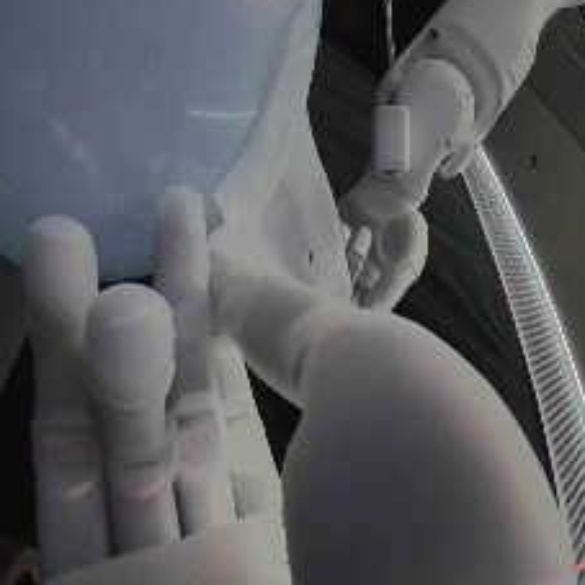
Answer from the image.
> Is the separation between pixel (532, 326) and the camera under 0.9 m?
No
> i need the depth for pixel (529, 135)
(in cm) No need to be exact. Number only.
176
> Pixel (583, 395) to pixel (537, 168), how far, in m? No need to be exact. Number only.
1.06
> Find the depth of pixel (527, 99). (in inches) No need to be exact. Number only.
72
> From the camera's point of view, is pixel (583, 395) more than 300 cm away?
No
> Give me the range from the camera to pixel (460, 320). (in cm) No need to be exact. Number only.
131
